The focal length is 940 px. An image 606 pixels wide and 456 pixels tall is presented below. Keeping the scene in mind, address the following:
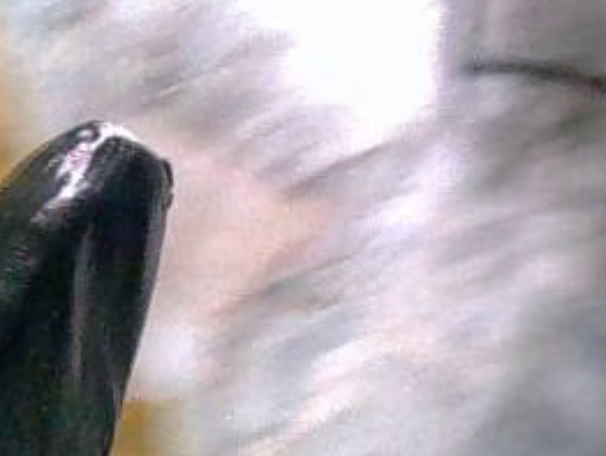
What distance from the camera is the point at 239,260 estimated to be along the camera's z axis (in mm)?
1056

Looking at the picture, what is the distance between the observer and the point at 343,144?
46.23 inches

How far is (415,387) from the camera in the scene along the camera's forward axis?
0.932 meters

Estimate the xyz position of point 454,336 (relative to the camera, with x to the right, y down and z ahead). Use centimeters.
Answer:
(15.7, 11.1, 96.4)

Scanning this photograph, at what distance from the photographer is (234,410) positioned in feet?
3.073

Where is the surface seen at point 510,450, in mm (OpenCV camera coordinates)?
(195, 208, 882)

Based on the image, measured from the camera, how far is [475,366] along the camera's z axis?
93.8cm

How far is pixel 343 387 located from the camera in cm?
94.0

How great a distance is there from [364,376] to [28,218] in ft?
2.900

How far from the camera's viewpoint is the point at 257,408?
3.070ft

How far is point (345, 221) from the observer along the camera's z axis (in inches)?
42.63

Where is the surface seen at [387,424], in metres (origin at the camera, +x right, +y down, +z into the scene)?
(0.083, 0.187, 0.911)

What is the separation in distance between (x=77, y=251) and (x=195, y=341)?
0.924 metres

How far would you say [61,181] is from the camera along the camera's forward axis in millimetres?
84
